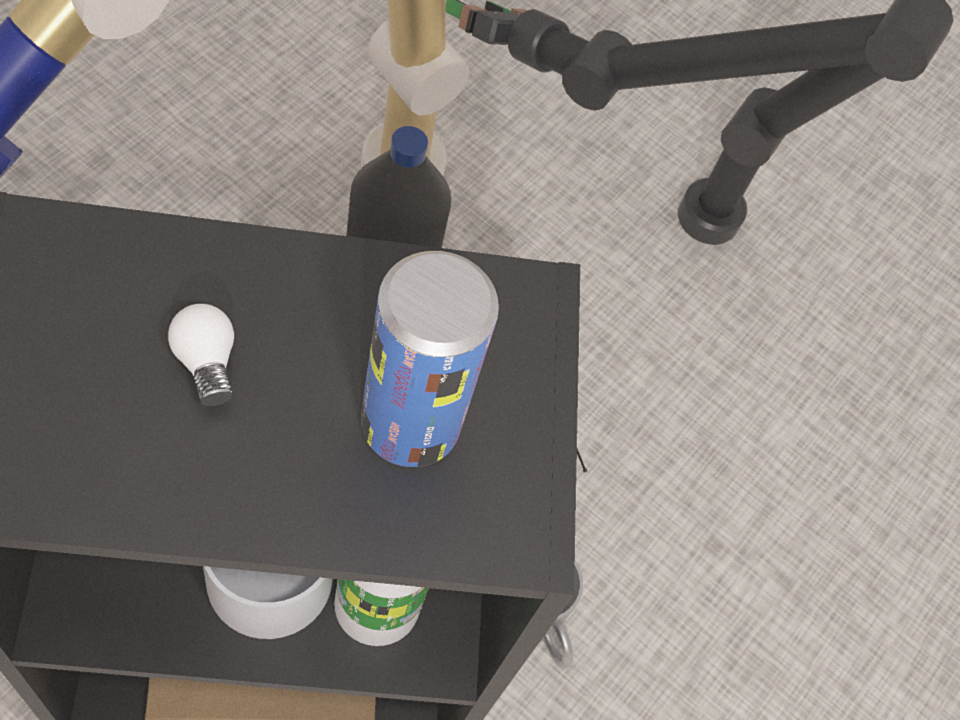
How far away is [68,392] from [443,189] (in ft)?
1.62

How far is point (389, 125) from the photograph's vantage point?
1.29 meters

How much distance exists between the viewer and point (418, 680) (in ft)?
2.82

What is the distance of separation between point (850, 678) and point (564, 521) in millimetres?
658

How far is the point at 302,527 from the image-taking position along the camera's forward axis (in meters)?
0.63

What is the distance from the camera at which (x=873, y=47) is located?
1.08 metres

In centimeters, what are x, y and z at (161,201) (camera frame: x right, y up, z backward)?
(-33.5, 16.7, -132.0)

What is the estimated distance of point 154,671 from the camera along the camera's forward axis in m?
0.84

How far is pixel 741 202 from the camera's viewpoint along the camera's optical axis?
1387 mm

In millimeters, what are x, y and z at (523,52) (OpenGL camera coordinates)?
(45, 317, -1292)

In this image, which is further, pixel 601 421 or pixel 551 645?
pixel 601 421

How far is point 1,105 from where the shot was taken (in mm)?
909

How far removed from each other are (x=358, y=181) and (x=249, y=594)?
1.249ft

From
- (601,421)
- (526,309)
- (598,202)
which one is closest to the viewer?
(526,309)

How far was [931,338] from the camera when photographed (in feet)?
4.54

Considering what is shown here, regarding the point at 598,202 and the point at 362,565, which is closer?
the point at 362,565

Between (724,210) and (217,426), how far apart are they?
0.84 m
